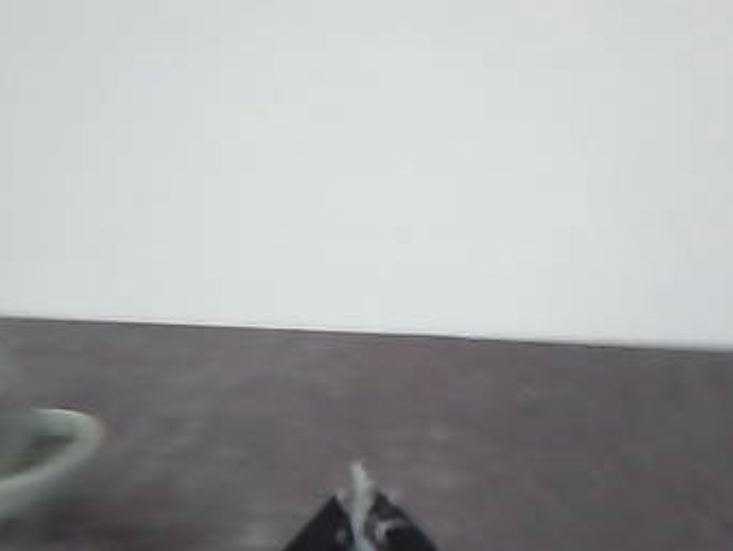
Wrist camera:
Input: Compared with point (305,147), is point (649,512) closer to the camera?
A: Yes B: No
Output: A
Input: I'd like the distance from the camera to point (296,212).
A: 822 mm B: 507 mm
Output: A
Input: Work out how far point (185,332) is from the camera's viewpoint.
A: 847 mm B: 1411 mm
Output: A
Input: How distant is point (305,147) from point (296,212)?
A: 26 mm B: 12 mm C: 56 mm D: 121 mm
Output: C
